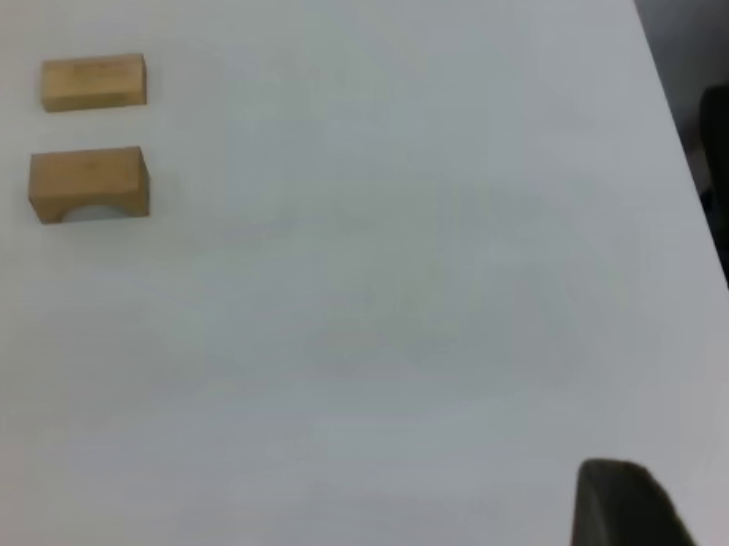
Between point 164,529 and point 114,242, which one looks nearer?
point 164,529

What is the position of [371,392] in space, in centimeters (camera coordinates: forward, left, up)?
(51.2, -0.4, -6.4)

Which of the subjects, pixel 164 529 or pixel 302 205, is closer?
pixel 164 529

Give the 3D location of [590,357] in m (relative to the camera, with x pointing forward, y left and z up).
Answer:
(0.529, -0.122, -0.046)

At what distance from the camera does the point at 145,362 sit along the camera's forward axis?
513 mm

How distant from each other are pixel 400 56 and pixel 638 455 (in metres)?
0.288

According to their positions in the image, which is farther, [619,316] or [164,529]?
[619,316]

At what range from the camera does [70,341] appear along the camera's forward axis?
1.695 ft

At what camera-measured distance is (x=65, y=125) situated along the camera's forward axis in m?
0.585

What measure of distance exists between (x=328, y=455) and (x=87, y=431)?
0.125 metres

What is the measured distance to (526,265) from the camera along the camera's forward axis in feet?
1.818

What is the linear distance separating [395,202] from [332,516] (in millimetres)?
190

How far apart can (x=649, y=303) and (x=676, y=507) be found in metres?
0.114

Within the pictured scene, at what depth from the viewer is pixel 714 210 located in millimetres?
996

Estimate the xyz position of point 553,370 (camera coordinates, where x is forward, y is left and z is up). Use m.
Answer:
(0.524, -0.101, -0.052)

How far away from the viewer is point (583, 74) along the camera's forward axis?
2.045 feet

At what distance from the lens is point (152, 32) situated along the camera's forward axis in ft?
2.046

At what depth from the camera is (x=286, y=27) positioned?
63.1cm

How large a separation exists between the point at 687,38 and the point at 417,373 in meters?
0.709

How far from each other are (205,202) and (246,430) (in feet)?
0.470

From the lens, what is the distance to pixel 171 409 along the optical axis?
501mm
